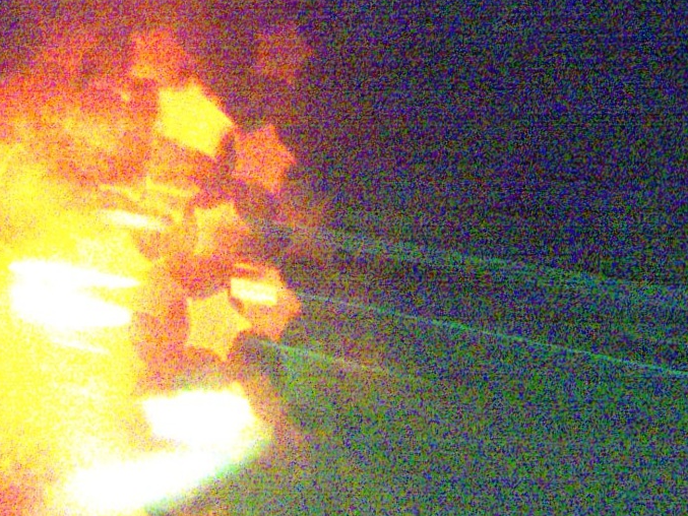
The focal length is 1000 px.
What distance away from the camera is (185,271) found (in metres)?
2.74

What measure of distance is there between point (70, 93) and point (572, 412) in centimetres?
3986

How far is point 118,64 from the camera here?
4347 centimetres

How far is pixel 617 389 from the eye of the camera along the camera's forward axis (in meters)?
10.1

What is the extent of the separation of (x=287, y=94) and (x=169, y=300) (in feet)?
110

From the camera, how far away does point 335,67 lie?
114 ft

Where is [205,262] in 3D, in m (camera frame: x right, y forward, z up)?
(-0.38, 2.75, -0.02)

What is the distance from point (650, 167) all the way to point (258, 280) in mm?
30335

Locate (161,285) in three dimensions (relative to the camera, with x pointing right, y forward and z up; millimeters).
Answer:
(-503, 2760, -78)

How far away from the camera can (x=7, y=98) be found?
42.7 meters

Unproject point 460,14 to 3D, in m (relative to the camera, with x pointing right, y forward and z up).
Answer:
(2.97, 27.27, 6.16)

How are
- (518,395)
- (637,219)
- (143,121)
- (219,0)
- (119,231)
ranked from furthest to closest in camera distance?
(219,0) > (637,219) > (518,395) > (143,121) > (119,231)

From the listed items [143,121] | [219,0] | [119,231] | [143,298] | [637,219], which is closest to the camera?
[143,298]

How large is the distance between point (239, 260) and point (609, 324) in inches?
573

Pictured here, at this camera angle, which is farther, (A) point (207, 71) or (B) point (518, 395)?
(A) point (207, 71)

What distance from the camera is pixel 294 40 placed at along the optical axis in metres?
35.5

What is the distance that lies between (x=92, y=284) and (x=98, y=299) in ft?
0.39

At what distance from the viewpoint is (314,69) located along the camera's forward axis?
4009cm

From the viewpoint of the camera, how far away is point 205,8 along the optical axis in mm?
30893

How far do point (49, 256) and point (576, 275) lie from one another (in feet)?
48.2

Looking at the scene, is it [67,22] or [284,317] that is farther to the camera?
[67,22]

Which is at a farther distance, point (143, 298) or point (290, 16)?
point (290, 16)

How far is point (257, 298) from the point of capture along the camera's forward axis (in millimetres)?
2581
